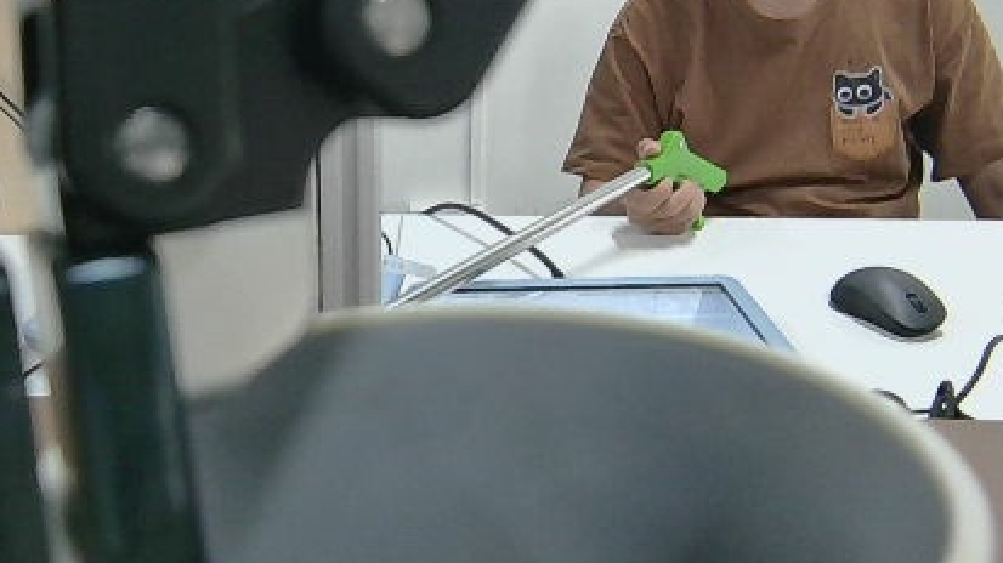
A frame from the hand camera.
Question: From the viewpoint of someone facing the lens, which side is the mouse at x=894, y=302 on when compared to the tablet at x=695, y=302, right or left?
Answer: Left.

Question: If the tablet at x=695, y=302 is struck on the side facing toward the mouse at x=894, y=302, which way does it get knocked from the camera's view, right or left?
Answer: Left.

